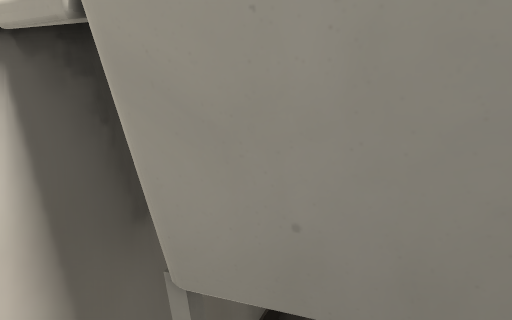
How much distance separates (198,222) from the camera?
425 millimetres

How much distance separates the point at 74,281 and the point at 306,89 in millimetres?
419

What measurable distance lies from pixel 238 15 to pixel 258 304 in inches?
11.42

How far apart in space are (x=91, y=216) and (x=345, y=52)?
1.395 ft

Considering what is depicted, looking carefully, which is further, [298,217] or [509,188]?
[298,217]

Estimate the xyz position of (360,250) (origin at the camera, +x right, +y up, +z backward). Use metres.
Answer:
(0.090, -0.078, -0.354)

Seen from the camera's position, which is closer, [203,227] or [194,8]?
[194,8]

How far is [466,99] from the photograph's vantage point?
27.1cm

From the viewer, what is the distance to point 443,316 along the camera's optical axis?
34.6 cm

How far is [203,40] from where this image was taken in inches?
13.25

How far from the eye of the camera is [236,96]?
34.5cm

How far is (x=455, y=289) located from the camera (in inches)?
13.02

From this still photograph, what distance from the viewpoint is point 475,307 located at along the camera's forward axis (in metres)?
0.330

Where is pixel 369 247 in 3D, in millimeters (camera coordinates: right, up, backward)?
(96, -74, -349)

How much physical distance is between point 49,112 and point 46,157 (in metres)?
0.055

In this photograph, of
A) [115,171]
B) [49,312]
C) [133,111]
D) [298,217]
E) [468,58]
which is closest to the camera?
[468,58]

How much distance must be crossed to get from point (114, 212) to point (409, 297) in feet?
1.384

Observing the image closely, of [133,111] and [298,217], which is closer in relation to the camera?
[298,217]

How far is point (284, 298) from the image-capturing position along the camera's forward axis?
1.366 feet

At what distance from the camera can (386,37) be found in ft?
0.908

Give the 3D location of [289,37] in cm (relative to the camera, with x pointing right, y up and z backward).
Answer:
(2.5, 9.1, -30.5)

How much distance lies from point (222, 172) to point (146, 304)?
1.298 ft

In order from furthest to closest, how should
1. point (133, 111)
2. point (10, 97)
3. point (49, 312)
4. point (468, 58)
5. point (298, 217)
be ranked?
point (49, 312) > point (10, 97) > point (133, 111) > point (298, 217) > point (468, 58)
